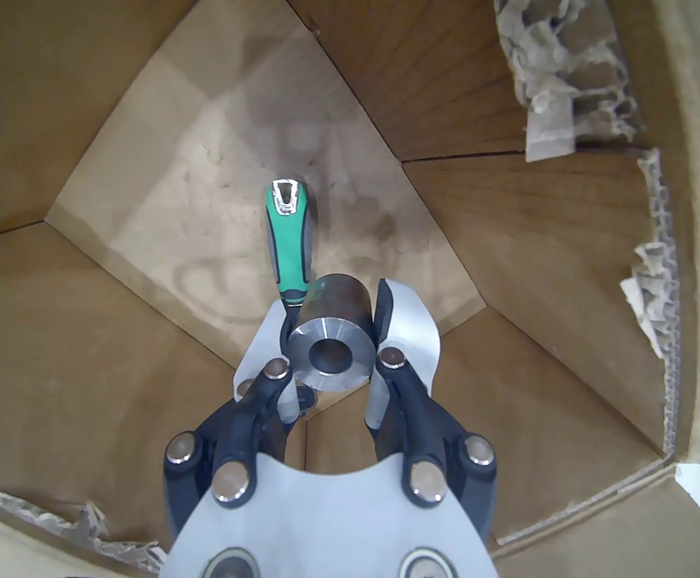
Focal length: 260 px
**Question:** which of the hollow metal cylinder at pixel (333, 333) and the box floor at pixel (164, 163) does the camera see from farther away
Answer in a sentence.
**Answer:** Of the hollow metal cylinder at pixel (333, 333) and the box floor at pixel (164, 163), the camera is farther from the box floor.

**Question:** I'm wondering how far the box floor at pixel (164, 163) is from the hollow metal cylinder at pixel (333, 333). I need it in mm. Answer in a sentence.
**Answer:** Taking depth into account, the hollow metal cylinder at pixel (333, 333) and the box floor at pixel (164, 163) are 173 mm apart.

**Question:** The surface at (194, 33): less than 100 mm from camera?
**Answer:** No

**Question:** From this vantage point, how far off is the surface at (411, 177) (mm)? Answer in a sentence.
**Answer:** From the lens, the surface at (411, 177) is about 181 mm away.

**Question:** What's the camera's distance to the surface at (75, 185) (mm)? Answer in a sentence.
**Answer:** In this image, the depth of the surface at (75, 185) is roughly 176 mm.

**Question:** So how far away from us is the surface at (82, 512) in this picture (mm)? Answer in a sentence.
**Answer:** Seen from the camera, the surface at (82, 512) lies at a depth of 115 mm.

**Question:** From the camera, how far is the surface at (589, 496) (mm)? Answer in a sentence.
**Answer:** The estimated depth of the surface at (589, 496) from the camera is 116 mm.

